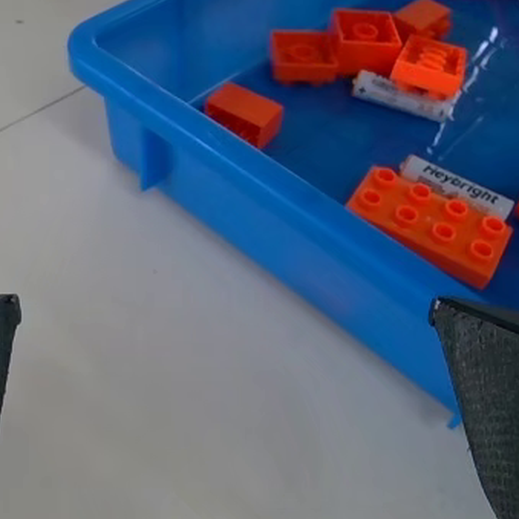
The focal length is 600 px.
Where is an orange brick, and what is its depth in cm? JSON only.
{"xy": [463, 238], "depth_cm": 22.8}
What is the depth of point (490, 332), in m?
0.082
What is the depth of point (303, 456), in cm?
19.3
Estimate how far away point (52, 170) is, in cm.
26.6
